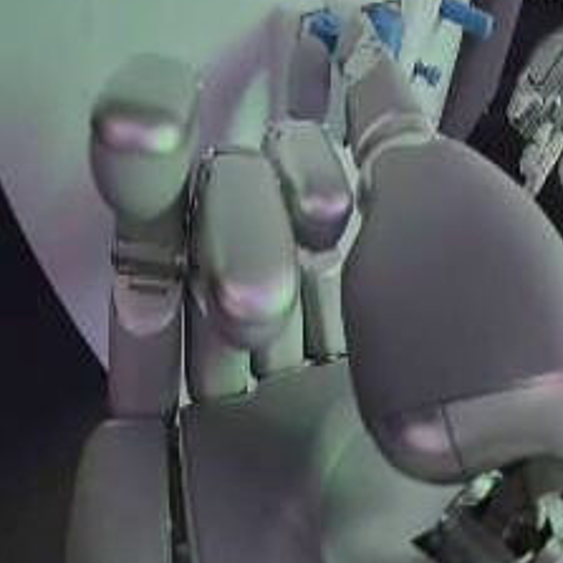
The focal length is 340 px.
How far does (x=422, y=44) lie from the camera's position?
22.9cm

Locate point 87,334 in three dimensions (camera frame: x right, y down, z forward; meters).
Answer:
(-0.089, 0.023, 0.149)

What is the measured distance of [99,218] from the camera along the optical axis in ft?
0.408

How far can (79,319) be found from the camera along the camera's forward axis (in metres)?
0.142

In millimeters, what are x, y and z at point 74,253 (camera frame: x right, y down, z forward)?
(-81, -4, 124)

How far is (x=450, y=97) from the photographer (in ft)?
1.211

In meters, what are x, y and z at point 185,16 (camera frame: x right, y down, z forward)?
(-0.037, -0.071, 0.103)

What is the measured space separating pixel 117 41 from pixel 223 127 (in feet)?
0.191

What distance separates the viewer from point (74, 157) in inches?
4.11

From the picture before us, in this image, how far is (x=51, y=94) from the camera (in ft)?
0.287

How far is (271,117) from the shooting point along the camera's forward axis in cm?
16.1

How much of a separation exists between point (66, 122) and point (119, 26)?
1.18 inches

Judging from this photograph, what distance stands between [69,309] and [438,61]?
32.8 centimetres

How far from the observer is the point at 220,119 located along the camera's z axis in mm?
140

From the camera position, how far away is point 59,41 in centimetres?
8.0
